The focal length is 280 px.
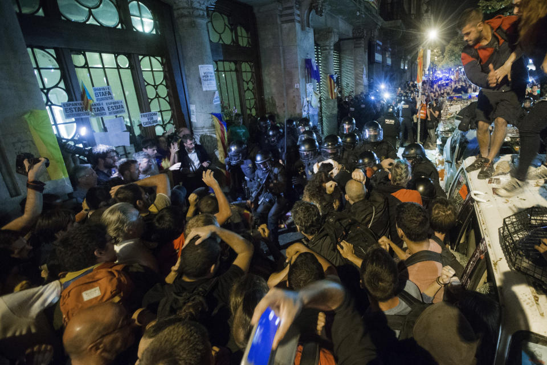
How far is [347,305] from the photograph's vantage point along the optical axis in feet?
4.66

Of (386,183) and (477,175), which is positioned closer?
(477,175)

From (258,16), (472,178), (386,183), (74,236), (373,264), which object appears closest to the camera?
(373,264)

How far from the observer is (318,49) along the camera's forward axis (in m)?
14.5

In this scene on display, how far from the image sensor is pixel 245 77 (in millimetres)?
10172

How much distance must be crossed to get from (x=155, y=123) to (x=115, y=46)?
176cm

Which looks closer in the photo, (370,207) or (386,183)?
(370,207)

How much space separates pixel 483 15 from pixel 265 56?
27.6 feet

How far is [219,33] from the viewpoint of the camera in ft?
28.7

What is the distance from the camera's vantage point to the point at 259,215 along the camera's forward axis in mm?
5125

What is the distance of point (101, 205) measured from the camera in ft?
11.1

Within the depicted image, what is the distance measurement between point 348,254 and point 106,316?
196cm

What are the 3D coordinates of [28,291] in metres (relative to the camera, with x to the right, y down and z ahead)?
(-1.66, 0.74, 1.86)

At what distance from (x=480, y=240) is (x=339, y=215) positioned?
119cm

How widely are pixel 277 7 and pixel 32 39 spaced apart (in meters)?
7.38

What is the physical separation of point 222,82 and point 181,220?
7224 millimetres

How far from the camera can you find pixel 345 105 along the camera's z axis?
13680mm

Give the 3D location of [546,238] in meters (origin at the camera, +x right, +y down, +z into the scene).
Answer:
(1.41, 0.29, 1.42)

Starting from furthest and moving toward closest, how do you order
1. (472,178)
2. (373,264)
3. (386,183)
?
(386,183), (472,178), (373,264)

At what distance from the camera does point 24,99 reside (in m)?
3.69

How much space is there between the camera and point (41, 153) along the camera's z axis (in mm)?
3891

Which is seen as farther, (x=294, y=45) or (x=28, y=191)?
(x=294, y=45)

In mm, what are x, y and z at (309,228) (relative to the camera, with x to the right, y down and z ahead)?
(353, 455, 2729)
